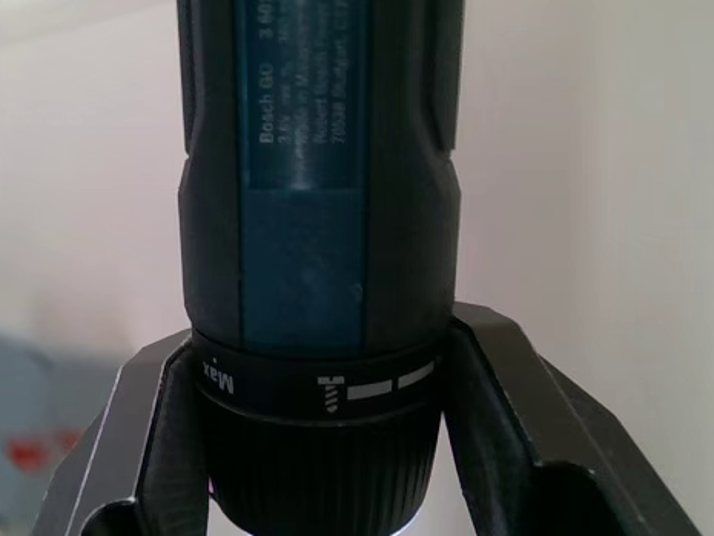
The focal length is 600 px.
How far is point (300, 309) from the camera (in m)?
0.069
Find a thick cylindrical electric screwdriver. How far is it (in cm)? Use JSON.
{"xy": [321, 29], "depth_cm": 6.1}
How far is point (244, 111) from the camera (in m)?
0.064
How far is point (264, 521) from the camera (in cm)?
8.5
